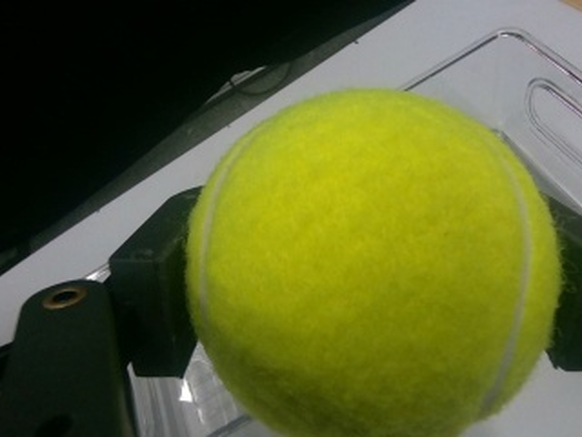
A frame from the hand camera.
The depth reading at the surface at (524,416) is 17.2 cm.
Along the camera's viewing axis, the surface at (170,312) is 7.6 cm out.
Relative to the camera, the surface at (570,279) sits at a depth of 7.2 cm.
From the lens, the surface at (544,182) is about 21.2 cm away.
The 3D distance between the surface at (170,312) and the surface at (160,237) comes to 1.5 cm.
